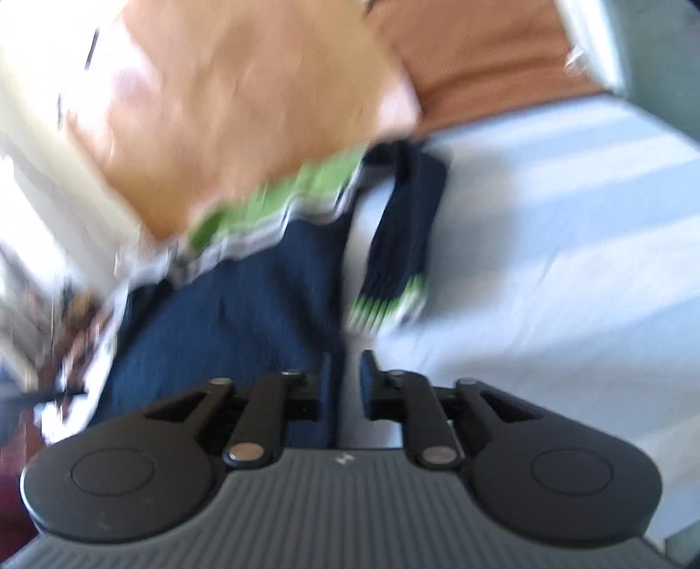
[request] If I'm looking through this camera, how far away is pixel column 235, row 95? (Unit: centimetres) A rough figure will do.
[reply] Approximately 53 centimeters
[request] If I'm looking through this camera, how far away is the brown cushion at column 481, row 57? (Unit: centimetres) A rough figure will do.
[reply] Approximately 40 centimeters
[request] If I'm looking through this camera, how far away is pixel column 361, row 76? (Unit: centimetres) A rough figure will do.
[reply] Approximately 47 centimeters
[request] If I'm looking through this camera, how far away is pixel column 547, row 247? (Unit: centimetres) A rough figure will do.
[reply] Approximately 20 centimeters
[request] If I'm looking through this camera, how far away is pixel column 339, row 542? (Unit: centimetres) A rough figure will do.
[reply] Approximately 4 centimeters
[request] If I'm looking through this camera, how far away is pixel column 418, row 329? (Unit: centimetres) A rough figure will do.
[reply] Approximately 21 centimeters
